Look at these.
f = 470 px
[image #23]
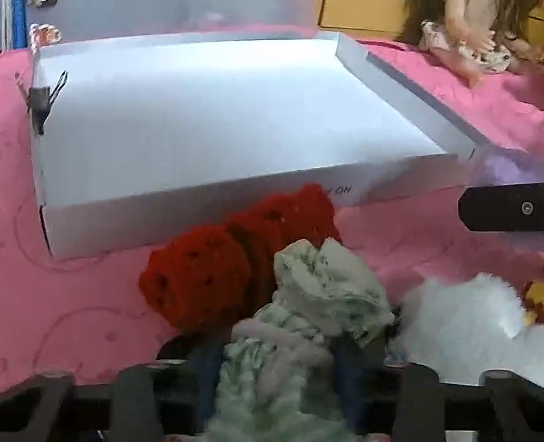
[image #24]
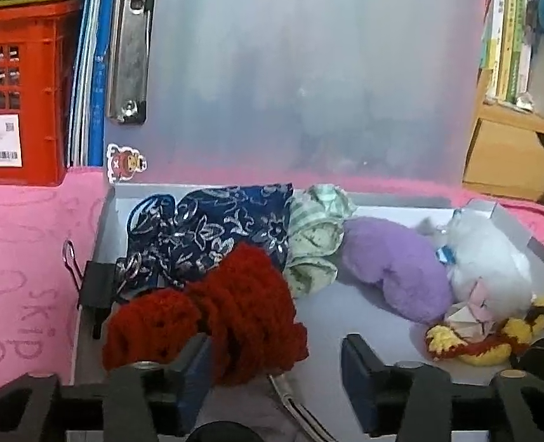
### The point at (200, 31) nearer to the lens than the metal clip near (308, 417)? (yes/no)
No

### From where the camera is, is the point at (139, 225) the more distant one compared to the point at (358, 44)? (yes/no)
No

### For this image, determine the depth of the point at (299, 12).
34.4 centimeters

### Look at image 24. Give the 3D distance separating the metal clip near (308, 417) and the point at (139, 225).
13.2 centimeters

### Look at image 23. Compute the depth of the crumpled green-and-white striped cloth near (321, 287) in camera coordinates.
15.6 centimeters

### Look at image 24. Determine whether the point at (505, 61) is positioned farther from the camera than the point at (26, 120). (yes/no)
Yes

